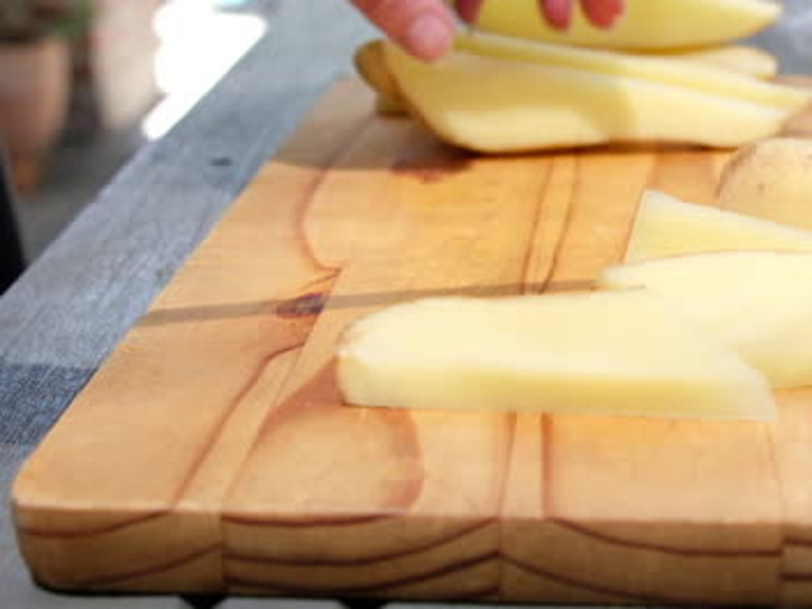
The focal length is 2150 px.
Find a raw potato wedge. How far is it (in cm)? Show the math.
Position in the image: (545, 361)
Edges: (337, 351), (767, 384)
Size in pixels = √((767 - 337)² + (384 - 351)²) = 431 px
Real size ≈ 9.2 cm
Depth = focal length · real size / size in pixels = 2150 · 9.2 / 431 = 45.9 cm
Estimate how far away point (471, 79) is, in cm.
63.3
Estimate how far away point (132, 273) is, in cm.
57.3
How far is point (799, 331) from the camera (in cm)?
47.6
